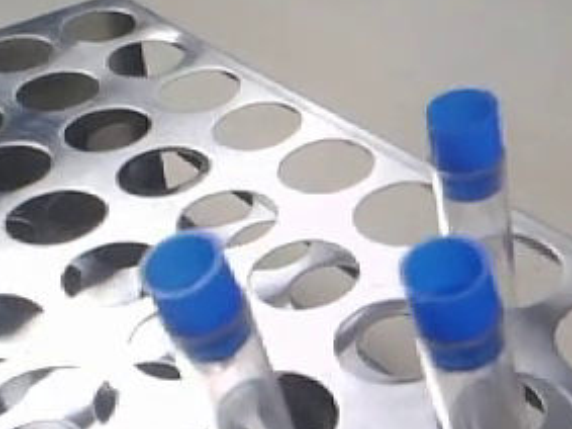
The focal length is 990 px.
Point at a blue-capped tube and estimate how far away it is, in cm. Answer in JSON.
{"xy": [465, 134], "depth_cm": 15.0}
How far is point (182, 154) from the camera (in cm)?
23.2
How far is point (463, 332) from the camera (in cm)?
12.7
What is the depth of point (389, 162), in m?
0.21
